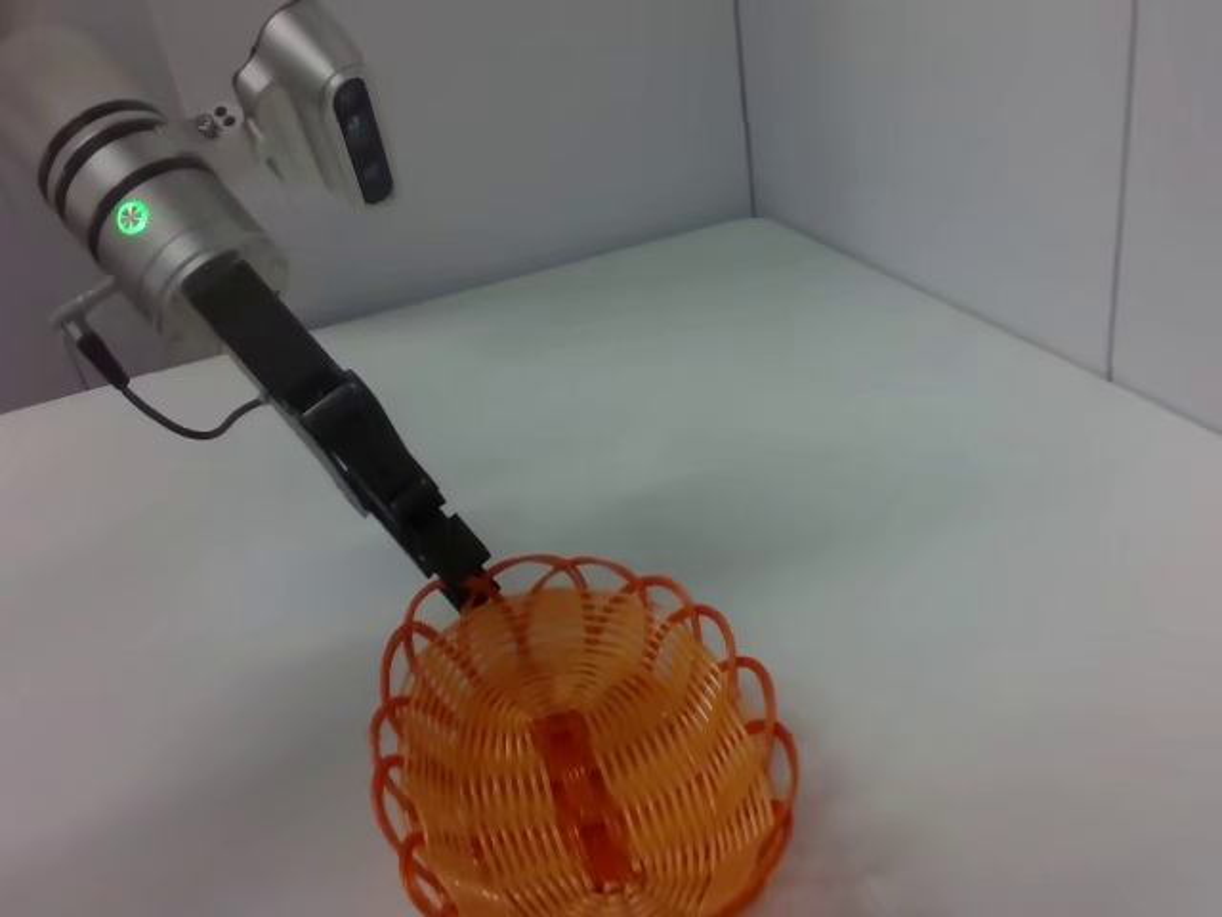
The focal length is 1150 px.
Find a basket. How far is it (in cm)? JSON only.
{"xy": [575, 759], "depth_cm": 40.1}
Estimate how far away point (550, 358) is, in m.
0.73
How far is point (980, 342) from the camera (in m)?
0.66
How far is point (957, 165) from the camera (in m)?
0.67
